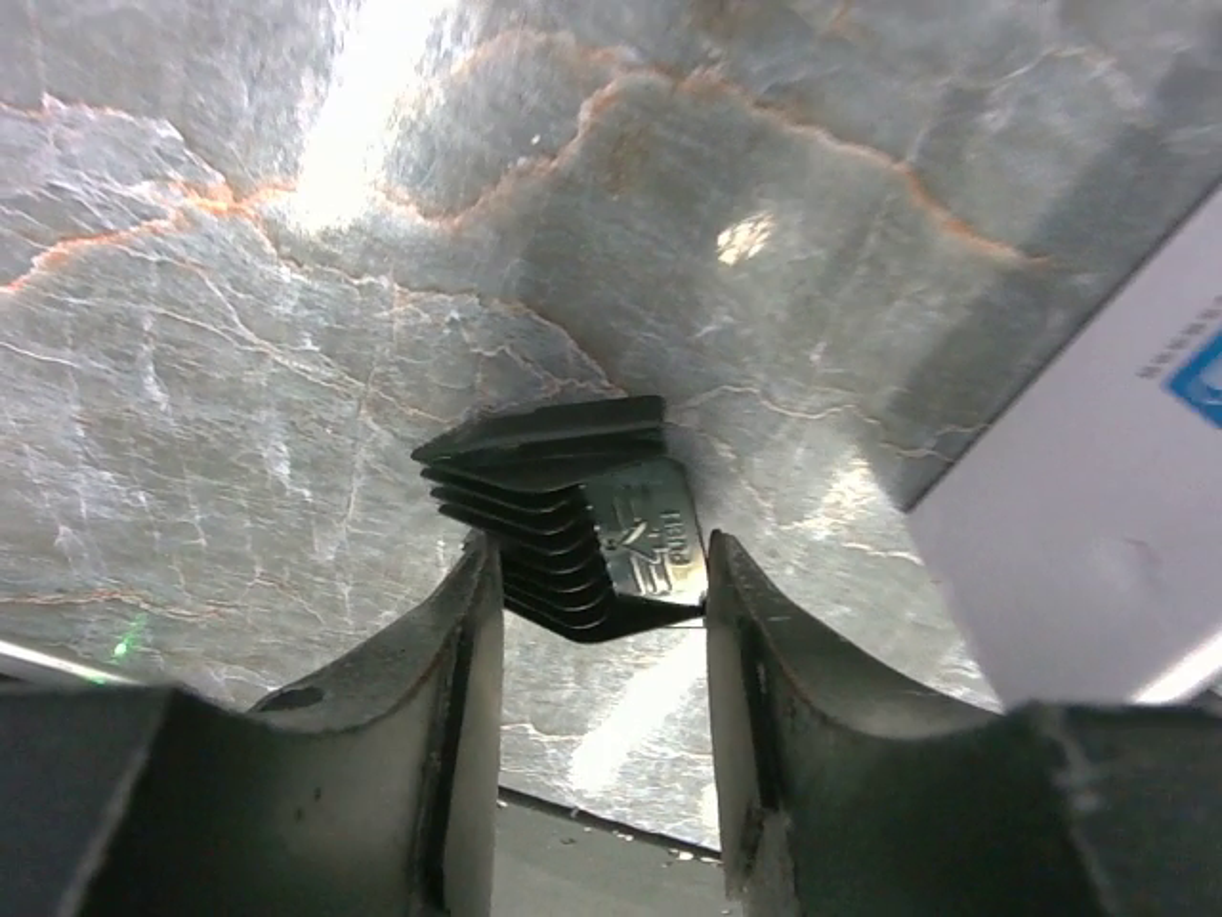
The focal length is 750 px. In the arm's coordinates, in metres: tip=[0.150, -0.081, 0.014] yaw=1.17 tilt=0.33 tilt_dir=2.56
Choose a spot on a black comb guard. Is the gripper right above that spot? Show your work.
Black comb guard: at (575, 488)
Going straight down, the gripper lands at: (613, 555)
Offset right in the image ≈ -0.007 m
Offset up in the image ≈ 0.017 m
Image right, in the arm's axes = (cos(yaw), sin(yaw)) = (cos(1.17), sin(1.17)) = (0.390, 0.921)
Image up, in the arm's axes = (-sin(yaw), cos(yaw)) = (-0.921, 0.390)
Move = offset right × image right + offset up × image up = -0.007 × (0.390, 0.921) + 0.017 × (-0.921, 0.390) = (-0.018, 0.000) m
Target = tip + move = (0.150, -0.081) + (-0.018, 0.000) = (0.132, -0.081) m
Length of the move = √((-0.018)² + 0.000²) = 0.018 m
Lined up (within 0.02 m)? 0.018 < 0.02, so yes
